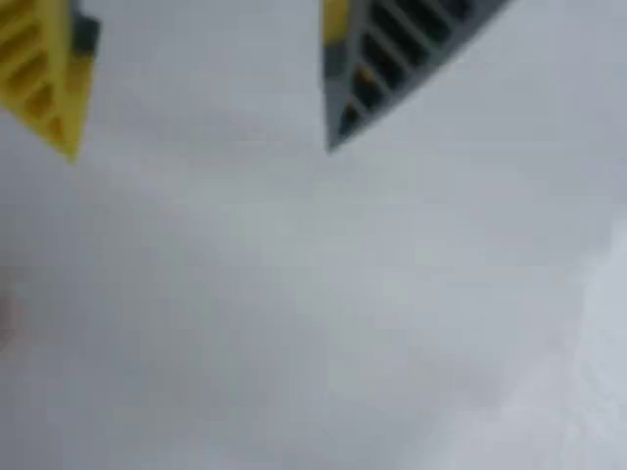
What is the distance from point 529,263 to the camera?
20.3cm

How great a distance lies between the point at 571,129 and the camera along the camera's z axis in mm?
189

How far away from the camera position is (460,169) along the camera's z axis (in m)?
0.19

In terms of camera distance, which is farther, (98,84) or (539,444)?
(539,444)

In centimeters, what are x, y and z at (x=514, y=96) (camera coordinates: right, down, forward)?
(8.7, -5.4, 18.3)

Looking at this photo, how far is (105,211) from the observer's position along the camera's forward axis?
0.18 m

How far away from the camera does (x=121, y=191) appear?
177 millimetres

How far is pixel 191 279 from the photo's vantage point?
18.9cm

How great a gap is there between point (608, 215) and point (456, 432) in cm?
12.5

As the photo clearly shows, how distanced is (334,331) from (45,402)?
5.14 inches

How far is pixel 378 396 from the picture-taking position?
21.2 centimetres

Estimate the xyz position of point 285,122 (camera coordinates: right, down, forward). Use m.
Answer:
(-0.007, -0.042, 0.177)

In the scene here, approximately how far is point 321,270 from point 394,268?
3.2 centimetres

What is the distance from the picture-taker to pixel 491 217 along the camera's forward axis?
0.20 m

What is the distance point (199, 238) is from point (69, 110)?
9.4 centimetres

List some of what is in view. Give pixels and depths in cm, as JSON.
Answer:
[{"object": "white sheet", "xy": [295, 324], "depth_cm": 19.9}]
